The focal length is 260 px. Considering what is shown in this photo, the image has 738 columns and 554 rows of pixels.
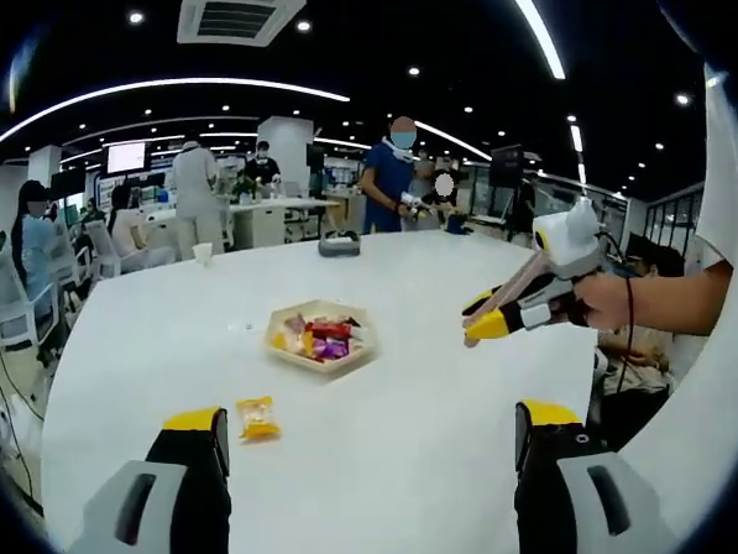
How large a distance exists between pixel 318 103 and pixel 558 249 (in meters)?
5.814

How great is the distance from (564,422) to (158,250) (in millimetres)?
2567

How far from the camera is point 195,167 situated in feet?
5.621

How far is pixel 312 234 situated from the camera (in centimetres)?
443.3

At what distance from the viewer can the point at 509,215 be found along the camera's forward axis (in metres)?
1.977

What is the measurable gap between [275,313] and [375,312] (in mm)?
230

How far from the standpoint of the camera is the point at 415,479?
228 millimetres

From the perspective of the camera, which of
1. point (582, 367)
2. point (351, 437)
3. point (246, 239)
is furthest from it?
point (246, 239)

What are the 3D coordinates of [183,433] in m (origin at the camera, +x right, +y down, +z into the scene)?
(-0.069, 0.057, 0.066)

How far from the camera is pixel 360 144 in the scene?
18.427ft

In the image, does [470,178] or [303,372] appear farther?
[470,178]

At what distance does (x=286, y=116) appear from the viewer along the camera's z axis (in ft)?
16.185

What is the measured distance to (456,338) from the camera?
0.522 m

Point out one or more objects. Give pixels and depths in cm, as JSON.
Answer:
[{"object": "loose yellow candy packet", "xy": [257, 418], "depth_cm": 27.0}, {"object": "paper cup", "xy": [202, 252], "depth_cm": 74.6}, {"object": "shallow hexagonal wooden tray", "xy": [323, 365], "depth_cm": 37.2}]

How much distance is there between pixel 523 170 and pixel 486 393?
189.5 cm

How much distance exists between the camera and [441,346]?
49.2 centimetres

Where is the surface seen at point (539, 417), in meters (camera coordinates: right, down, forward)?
(0.070, 0.056, 0.079)

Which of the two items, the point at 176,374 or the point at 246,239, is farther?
the point at 246,239
